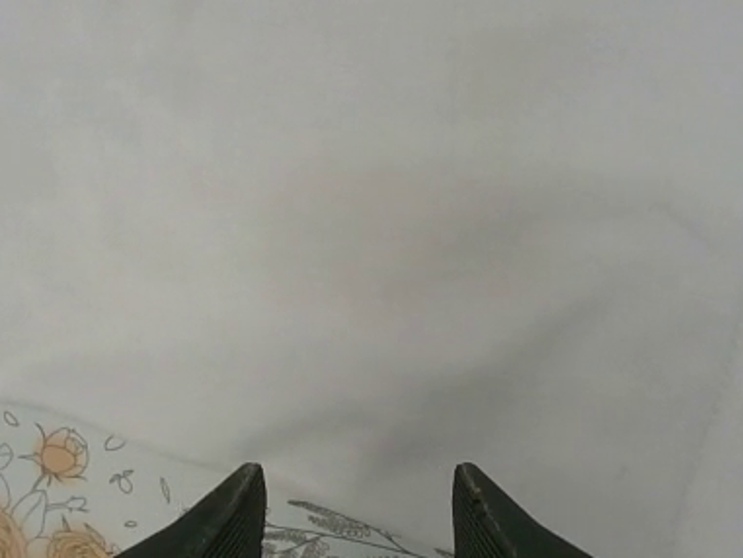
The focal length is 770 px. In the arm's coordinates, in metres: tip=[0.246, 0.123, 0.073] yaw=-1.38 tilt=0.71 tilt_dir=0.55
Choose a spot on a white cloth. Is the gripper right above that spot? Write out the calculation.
White cloth: pixel (351, 198)
Where the gripper would land: (427, 405)
Error right in the picture ≈ -0.021 m
Error up in the picture ≈ 0.055 m
Picture right, in the arm's axes = (cos(yaw), sin(yaw)) = (cos(-1.38), sin(-1.38)) = (0.190, -0.982)
Picture up, in the arm's axes = (-sin(yaw), cos(yaw)) = (0.982, 0.190)
Move = error right * picture right + error up * picture up = -0.021 * (0.190, -0.982) + 0.055 * (0.982, 0.190) = (0.050, 0.031) m
Goal = tip + move = (0.246, 0.123) + (0.050, 0.031) = (0.296, 0.154) m
Length of the move = sqrt(0.050^2 + 0.031^2) = 0.059 m
Lined up (within 0.02 m)? 0.059 >= 0.02, so no
